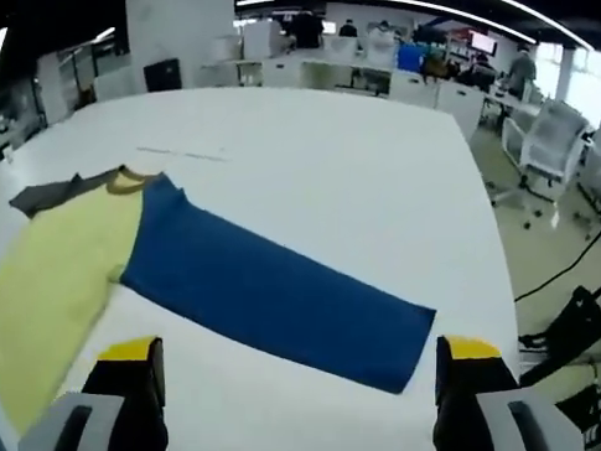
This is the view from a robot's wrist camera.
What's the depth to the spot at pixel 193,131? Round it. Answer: roughly 58 cm
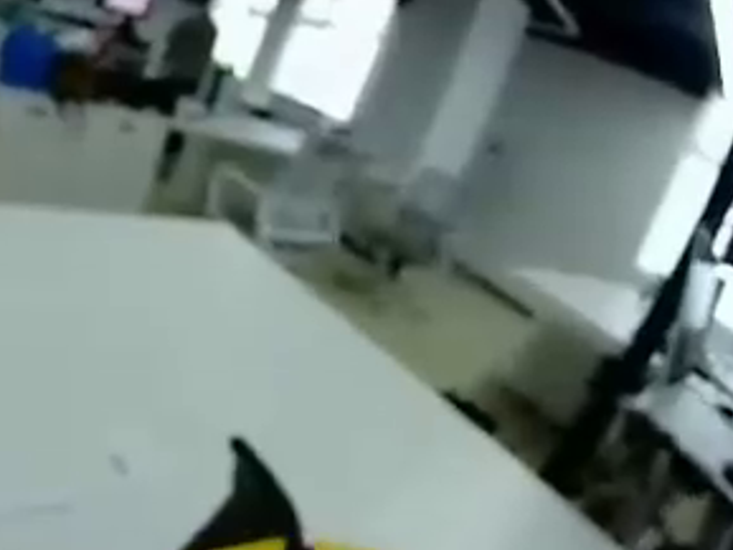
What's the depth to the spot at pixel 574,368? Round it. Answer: roughly 272 cm
